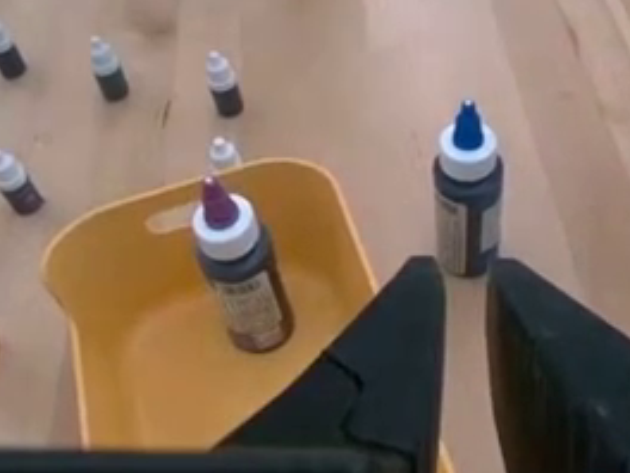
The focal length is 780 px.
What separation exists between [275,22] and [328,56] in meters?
0.059

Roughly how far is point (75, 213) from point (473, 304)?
250mm

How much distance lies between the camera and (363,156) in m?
0.492

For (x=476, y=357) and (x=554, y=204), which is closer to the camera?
(x=476, y=357)

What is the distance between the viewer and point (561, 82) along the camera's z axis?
0.506m

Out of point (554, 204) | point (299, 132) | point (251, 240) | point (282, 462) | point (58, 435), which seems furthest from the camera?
point (299, 132)

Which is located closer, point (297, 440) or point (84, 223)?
point (297, 440)

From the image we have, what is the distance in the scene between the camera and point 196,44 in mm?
578

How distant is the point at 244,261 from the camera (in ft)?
1.171

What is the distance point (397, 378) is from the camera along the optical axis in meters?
0.072

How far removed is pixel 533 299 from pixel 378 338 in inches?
0.86

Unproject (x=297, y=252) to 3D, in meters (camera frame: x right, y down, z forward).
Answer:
(-0.009, 0.008, 0.429)

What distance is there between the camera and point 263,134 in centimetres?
51.5

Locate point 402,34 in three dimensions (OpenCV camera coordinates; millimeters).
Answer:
(64, -147, 556)

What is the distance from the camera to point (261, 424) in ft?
0.214

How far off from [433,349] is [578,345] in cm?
1.5

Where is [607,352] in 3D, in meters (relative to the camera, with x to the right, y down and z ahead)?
(0.029, 0.011, 0.075)

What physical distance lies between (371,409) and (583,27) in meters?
0.530

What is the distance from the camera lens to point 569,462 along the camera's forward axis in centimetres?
7.5

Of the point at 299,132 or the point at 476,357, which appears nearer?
the point at 476,357

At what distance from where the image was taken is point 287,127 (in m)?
0.515

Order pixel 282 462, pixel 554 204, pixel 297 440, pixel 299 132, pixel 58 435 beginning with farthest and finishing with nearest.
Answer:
pixel 299 132 → pixel 554 204 → pixel 58 435 → pixel 297 440 → pixel 282 462
